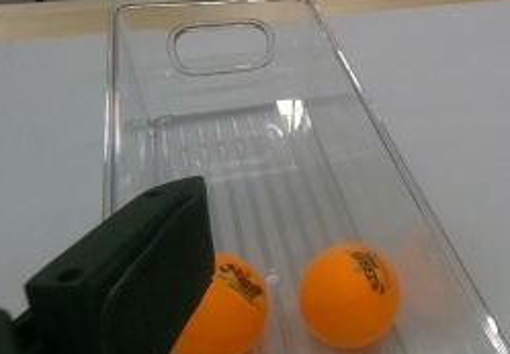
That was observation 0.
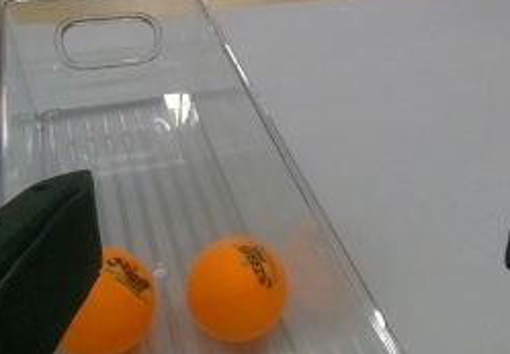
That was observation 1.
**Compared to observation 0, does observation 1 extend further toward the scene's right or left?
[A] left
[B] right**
B

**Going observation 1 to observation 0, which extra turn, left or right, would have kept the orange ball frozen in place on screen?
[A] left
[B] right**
B

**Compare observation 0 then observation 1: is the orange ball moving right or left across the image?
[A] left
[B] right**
A

